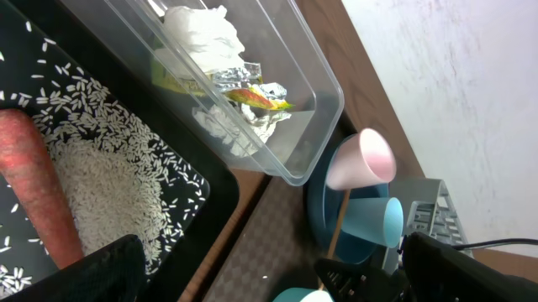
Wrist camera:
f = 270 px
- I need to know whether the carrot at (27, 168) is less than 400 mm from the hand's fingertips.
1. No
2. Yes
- 2
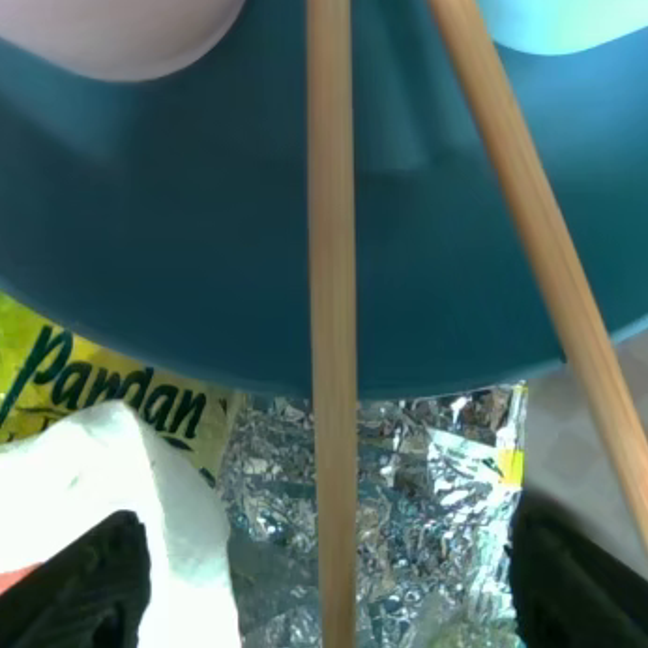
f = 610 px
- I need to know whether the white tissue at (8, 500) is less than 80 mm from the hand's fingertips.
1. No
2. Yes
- 2
